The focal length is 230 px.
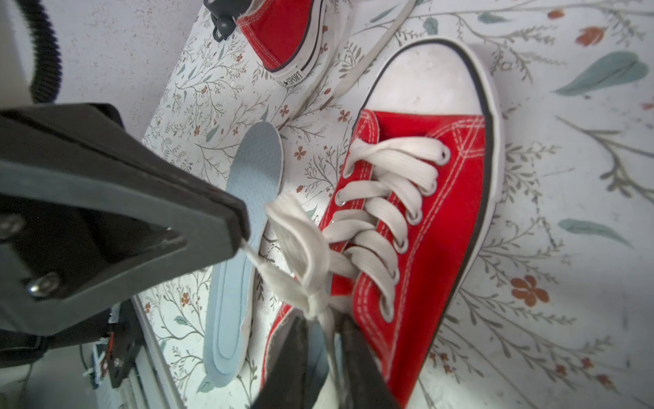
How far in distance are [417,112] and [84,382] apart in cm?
58.2

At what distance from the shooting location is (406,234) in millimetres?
107

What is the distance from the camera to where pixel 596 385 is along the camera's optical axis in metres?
0.10

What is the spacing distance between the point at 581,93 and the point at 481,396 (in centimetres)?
16.0

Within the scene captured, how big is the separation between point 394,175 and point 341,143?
0.315ft

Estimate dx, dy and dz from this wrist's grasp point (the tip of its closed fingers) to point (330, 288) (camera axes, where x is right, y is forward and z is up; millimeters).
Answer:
(2, 4, 15)

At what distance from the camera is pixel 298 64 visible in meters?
0.24

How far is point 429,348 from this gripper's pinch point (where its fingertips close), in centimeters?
5.8

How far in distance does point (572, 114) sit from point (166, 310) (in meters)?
0.41

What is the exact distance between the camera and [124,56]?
0.49 meters

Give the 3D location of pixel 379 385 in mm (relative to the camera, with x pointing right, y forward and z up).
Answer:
(15, 61, -46)

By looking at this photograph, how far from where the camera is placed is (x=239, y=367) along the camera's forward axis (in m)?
0.19

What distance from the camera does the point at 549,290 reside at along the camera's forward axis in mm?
113

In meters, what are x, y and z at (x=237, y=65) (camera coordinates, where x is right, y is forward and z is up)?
(-0.133, 0.350, 0.192)

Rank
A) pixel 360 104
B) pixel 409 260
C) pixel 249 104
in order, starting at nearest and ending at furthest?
pixel 409 260
pixel 360 104
pixel 249 104

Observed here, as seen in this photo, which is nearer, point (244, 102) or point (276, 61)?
point (276, 61)

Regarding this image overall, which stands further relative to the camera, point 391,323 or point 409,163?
point 409,163

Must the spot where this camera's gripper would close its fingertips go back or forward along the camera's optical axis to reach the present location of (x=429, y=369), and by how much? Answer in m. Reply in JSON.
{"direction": "forward", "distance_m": 0.036}

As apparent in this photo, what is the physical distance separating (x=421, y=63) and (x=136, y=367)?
0.44m

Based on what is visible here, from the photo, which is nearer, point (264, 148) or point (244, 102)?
point (264, 148)

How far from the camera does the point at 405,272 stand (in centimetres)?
10.5

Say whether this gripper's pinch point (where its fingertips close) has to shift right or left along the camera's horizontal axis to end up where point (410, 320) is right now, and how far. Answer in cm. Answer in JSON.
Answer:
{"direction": "right", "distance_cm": 3.9}

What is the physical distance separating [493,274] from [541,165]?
6.3 cm

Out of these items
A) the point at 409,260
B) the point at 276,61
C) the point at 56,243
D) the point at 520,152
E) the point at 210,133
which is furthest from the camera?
the point at 210,133

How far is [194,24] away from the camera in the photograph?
50.6 centimetres

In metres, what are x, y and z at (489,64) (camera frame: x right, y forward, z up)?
(0.111, 0.154, 0.085)

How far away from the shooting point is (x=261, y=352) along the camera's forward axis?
196mm
